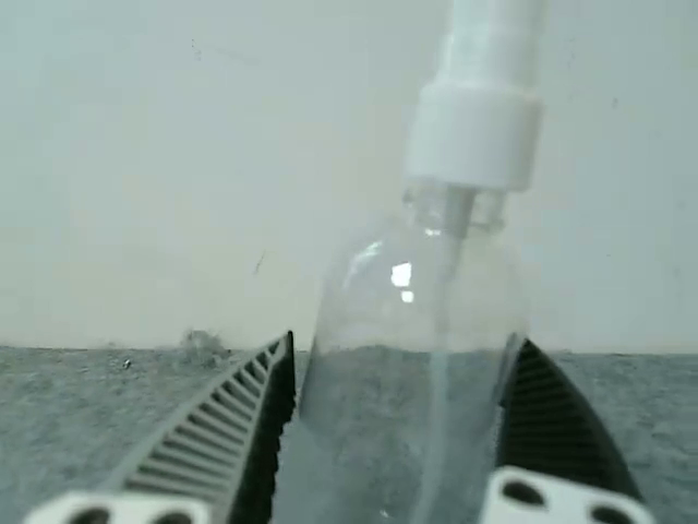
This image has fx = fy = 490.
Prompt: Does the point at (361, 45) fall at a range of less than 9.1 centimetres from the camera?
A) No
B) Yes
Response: A

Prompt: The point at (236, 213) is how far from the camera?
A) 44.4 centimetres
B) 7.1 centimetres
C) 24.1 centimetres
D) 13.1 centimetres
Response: C

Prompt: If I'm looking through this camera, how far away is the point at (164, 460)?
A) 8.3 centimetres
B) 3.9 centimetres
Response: A

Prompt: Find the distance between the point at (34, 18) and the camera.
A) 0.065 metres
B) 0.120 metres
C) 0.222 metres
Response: C

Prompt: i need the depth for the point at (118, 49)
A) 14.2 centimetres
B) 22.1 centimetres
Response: B

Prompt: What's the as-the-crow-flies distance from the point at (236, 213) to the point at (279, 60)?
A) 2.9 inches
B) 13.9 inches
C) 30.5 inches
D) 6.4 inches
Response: A

